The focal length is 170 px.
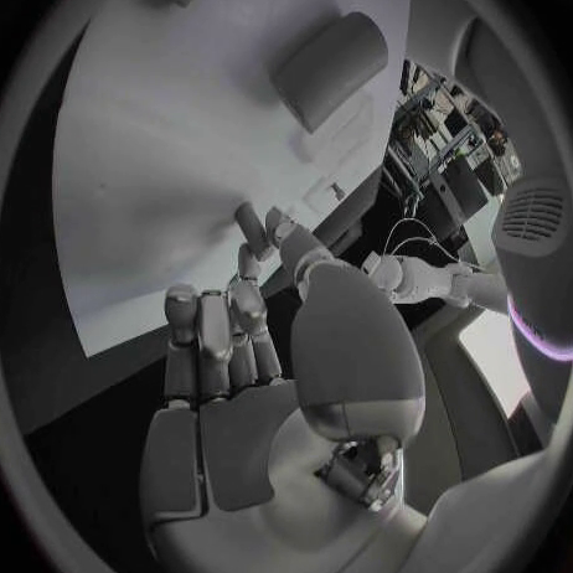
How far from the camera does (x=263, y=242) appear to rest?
0.406ft

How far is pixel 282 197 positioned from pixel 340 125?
0.09 meters

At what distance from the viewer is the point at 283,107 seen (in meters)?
0.08

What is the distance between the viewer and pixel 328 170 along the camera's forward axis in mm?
180

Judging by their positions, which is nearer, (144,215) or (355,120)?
(144,215)

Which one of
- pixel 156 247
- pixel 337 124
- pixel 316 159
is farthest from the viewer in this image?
pixel 316 159

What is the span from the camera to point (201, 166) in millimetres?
80

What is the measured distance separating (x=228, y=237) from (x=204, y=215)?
0.05 m

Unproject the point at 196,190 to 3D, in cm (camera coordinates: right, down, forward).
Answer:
(-5.7, -4.9, 9.0)

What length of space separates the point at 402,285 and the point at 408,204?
1.05 m

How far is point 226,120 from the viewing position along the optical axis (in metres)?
0.07

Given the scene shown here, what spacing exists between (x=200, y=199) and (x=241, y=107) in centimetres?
5.4

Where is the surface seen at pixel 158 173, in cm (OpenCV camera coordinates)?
(-6.5, -4.6, 6.1)

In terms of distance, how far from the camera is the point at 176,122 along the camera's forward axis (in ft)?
0.17

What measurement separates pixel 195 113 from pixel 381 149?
291mm

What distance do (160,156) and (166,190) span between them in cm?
1.8

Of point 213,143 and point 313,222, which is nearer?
point 213,143

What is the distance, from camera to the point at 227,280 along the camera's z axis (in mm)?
250

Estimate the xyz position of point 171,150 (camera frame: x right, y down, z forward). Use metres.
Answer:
(-0.057, -0.054, 0.061)

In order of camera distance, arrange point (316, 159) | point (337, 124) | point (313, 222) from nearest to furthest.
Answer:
point (337, 124)
point (316, 159)
point (313, 222)

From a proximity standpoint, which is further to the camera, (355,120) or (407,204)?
(407,204)

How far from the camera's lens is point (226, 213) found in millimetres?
130

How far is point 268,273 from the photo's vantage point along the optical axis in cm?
39.7
